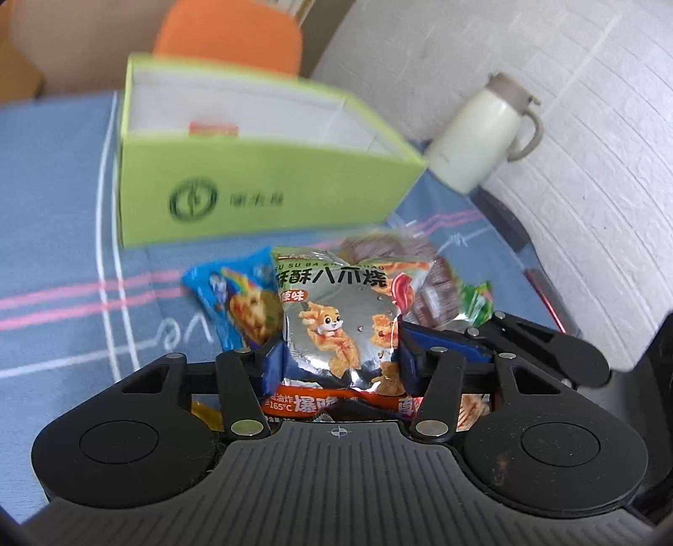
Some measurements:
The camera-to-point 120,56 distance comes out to 47 cm.
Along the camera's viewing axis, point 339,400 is 12 cm out.
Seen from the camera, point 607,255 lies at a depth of 48 cm.
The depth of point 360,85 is 90 cm.
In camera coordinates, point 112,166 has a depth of 23 cm.
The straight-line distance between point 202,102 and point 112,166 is 12 cm.
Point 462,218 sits 54 cm from the camera.
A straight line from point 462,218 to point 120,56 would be 84 cm long.
